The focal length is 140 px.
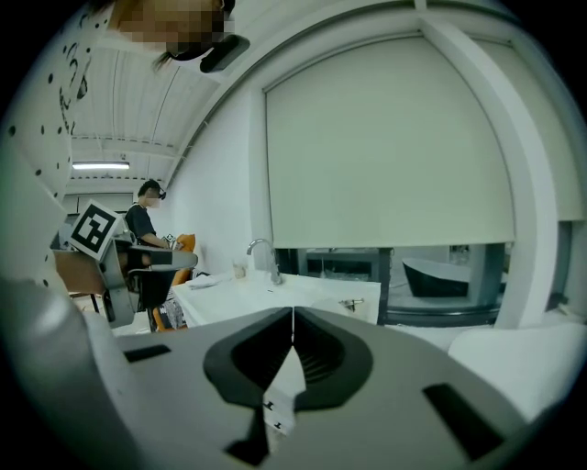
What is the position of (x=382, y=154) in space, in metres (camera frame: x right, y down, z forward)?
(0.462, -0.426, 0.594)

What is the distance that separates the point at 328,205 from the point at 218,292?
2.600ft

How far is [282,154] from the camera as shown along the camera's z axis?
958 millimetres

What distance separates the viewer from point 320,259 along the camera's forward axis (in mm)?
1421

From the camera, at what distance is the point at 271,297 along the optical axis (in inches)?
24.30

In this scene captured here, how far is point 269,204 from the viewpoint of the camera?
1.016 meters

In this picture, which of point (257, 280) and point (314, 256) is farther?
point (314, 256)

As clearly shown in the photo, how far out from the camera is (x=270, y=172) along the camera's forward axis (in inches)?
40.55

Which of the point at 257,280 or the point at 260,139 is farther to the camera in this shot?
the point at 260,139

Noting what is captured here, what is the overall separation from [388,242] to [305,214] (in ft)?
1.658

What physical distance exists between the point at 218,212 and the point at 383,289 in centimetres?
140.3

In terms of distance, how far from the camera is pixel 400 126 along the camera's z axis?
20.37 inches

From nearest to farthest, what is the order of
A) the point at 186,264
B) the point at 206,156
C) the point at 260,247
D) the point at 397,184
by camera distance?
the point at 186,264 < the point at 397,184 < the point at 260,247 < the point at 206,156

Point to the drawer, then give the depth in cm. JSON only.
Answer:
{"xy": [366, 296], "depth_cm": 46.6}

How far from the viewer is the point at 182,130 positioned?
1744 millimetres

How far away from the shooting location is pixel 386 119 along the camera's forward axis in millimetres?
551

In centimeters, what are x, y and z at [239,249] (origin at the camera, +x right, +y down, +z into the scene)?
(-41.6, 10.3, 99.8)

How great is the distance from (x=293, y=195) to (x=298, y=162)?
23.3 cm
